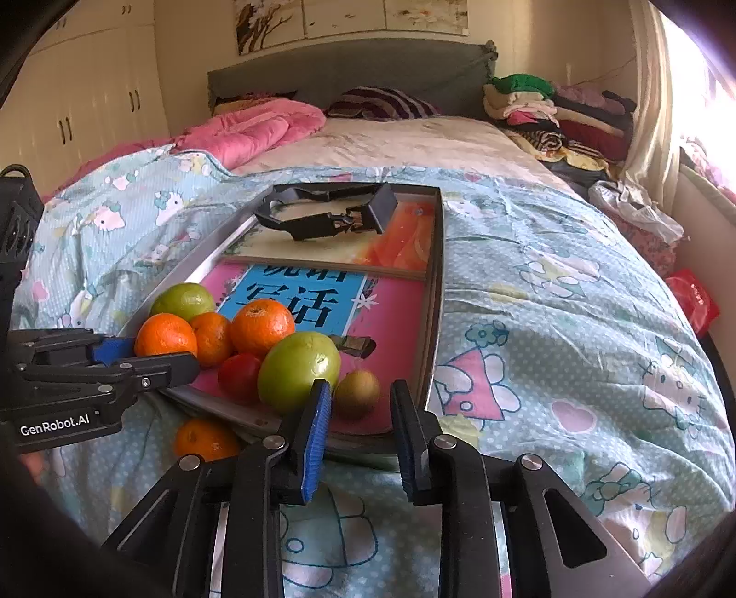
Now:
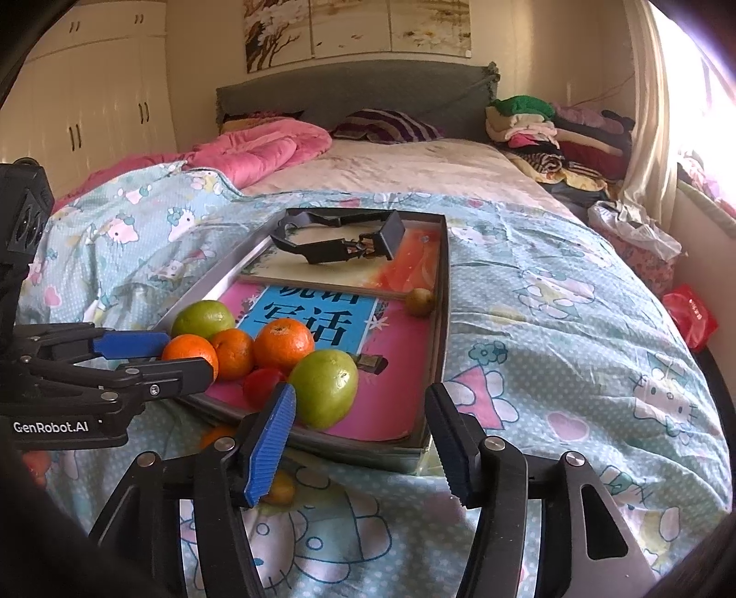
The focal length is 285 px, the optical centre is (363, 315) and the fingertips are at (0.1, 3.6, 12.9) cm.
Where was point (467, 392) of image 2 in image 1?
[464, 378]
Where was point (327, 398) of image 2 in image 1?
[302, 386]
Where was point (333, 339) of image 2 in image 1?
[317, 320]
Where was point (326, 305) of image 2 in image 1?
[311, 284]
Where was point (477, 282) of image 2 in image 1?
[475, 257]
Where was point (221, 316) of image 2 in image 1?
[200, 299]
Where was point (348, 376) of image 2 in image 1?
[326, 361]
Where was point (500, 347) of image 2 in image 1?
[500, 327]
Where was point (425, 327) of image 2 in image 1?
[417, 306]
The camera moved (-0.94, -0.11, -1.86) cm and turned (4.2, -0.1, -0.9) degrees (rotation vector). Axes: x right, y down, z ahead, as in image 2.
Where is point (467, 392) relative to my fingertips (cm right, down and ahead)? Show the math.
Match in image 1: (464, 378)
Lens distortion: too large to triangulate
Estimated depth ≈ 17.8 cm
Right of the camera ≈ 7.0 cm
Down from the camera ≈ 5.2 cm
Offset = (right, down, depth) − fingertips = (7.0, 5.2, 17.8) − (0.1, 3.6, 12.9) = (6.9, 1.6, 4.9) cm
Between the fingers? no
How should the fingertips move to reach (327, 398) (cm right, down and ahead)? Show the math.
Match in image 1: (302, 386)
Lens distortion: small
Without the rotation = (302, 386) rotated by (-4.2, 0.1, 0.9) degrees = (300, 408)
Disparity in x = 300 − 327 = -27 px
Pixels from centre = 300 − 363 = -63 px
Depth = (focal length × move right − pixels from centre × move ahead) / disparity = (285 × (-0.94) − (-63) × (-1.86)) / (-27) = (-267.9 − 117.18) / (-27) = -385.08 / (-27) = 14.3 cm
Right of the camera ≈ -1.9 cm
Down from the camera ≈ 4.3 cm
Offset = (right, down, depth) − fingertips = (-1.9, 4.3, 14.3) − (0.1, 3.6, 12.9) = (-2.0, 0.7, 1.4) cm
Between the fingers? maybe
